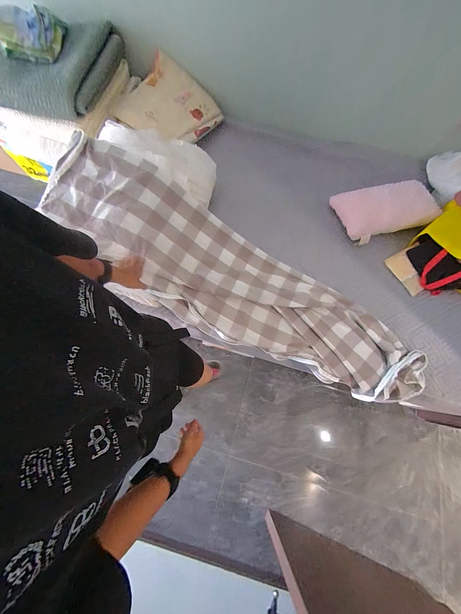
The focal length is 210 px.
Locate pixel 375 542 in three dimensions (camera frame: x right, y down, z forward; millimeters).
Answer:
(763, 1244, 1125)

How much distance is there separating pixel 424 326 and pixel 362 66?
109.5 centimetres

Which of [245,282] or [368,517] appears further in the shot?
[368,517]

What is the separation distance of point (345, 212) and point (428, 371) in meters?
0.764

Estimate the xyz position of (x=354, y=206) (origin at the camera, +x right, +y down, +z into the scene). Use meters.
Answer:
(0.582, -0.469, 0.997)

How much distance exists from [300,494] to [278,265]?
1.255m

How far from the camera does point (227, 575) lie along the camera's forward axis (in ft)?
3.195

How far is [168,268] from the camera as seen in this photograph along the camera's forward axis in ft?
2.622

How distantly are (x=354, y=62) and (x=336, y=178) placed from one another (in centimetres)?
44.9

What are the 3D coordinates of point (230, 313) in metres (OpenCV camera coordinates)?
(0.001, 0.026, 0.873)

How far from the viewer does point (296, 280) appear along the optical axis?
910 millimetres

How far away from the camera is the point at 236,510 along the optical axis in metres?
1.156

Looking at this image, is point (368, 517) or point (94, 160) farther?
point (368, 517)

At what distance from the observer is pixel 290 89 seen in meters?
1.082

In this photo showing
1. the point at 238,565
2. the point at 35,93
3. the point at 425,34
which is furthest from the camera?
the point at 238,565

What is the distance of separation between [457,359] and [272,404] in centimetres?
89.1

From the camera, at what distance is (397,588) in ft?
2.705

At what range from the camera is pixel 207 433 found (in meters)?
1.237

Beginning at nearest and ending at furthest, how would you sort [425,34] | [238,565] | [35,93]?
[425,34] → [35,93] → [238,565]

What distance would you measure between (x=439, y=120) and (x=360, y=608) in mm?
1925

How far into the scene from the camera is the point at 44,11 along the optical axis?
0.896 meters

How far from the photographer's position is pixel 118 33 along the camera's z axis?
1.028 meters

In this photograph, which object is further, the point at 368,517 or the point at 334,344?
the point at 368,517
